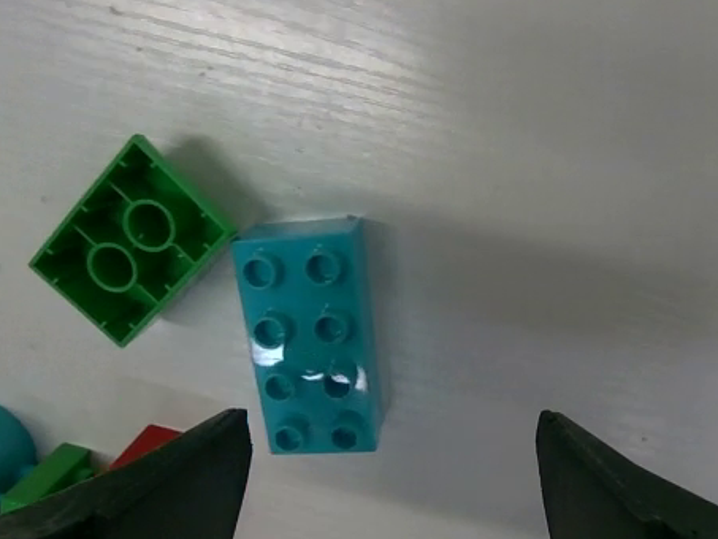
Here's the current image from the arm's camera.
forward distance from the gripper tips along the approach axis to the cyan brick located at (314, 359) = 22 millimetres.
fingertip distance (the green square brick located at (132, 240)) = 79 millimetres.
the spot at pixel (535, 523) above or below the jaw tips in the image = Below.
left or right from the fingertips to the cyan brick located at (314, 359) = Left.
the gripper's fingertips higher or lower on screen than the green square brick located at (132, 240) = Lower.
